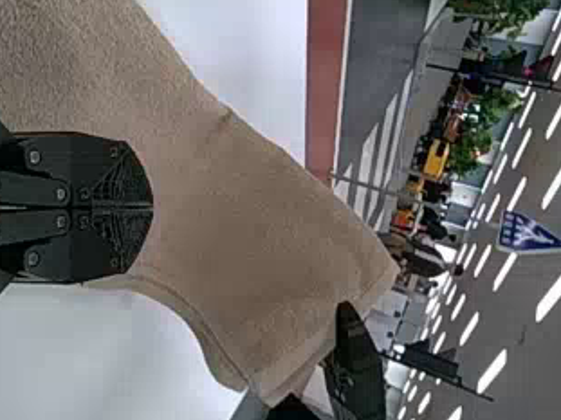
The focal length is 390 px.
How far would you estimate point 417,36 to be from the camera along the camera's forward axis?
5.659 metres

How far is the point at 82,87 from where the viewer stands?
0.251 m

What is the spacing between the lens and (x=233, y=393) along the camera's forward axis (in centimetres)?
68.7

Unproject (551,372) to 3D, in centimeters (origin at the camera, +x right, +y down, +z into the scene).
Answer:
(305.2, 183.2, 434.6)

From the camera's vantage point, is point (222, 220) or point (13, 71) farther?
point (222, 220)

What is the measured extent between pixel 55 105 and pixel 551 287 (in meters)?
6.192

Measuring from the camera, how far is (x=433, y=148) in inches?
347.69

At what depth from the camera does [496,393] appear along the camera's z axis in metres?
5.712

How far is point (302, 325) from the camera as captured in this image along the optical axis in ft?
0.942

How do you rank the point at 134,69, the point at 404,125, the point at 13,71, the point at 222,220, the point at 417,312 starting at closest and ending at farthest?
the point at 13,71, the point at 134,69, the point at 222,220, the point at 404,125, the point at 417,312

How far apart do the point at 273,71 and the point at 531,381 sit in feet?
18.882

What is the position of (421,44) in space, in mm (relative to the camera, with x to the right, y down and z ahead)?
(2161, -2549, 5928)

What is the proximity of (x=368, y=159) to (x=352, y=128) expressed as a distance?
1.259 m

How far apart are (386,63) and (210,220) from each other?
4.683m

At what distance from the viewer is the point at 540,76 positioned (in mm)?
5857

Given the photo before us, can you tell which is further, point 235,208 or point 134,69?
point 235,208

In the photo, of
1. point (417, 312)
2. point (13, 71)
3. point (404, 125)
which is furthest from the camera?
point (417, 312)

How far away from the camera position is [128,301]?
1.177 ft

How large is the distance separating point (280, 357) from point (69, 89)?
0.226m

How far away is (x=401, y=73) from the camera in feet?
17.680

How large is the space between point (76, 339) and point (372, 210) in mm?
6609

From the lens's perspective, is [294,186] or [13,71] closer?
[13,71]

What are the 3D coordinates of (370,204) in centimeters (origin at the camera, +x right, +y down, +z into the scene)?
(148.2, -8.9, 640.6)
